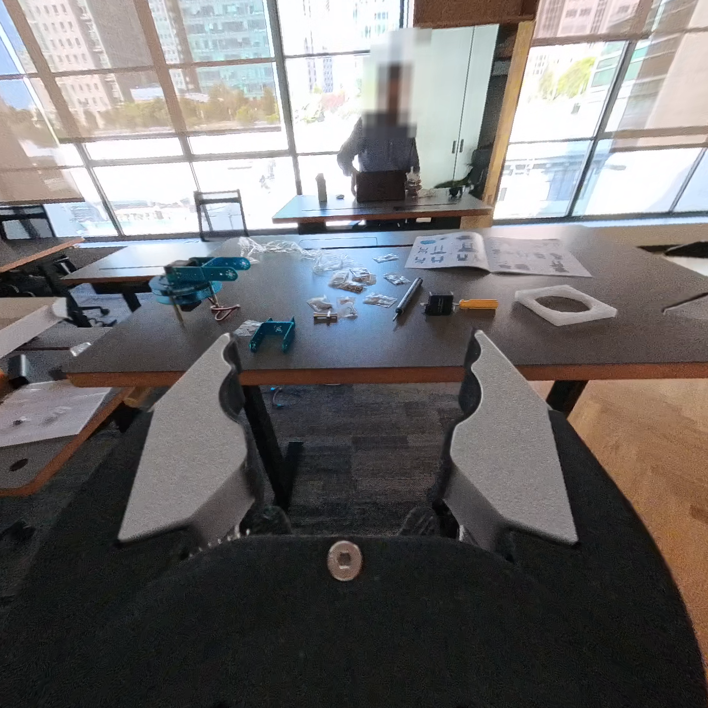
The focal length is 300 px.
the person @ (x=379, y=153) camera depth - 205 centimetres.
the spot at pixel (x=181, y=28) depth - 279 centimetres.
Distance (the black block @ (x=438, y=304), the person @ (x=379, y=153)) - 198 centimetres.
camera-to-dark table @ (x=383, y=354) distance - 46 centimetres.
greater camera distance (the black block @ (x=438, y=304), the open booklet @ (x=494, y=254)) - The open booklet.
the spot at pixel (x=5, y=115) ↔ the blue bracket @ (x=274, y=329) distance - 503 centimetres.
